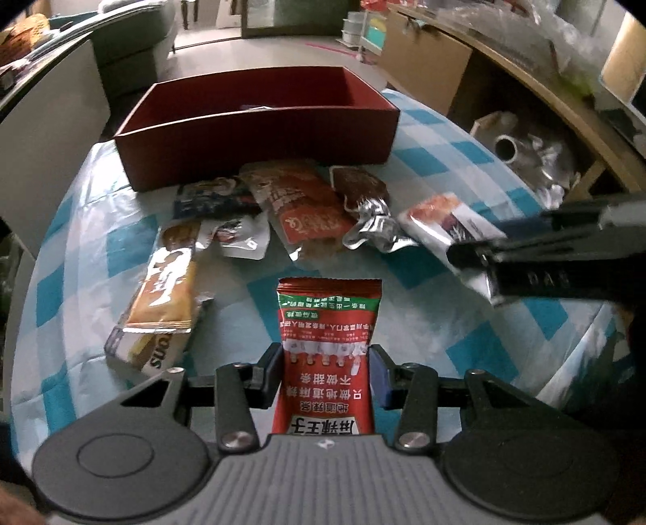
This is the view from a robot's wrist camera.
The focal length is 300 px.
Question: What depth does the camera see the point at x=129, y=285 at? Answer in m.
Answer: 0.202 metres, roughly.

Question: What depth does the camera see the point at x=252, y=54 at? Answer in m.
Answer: 1.145 metres, roughly.

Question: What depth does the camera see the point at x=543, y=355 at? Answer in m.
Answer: 0.213 metres, roughly.

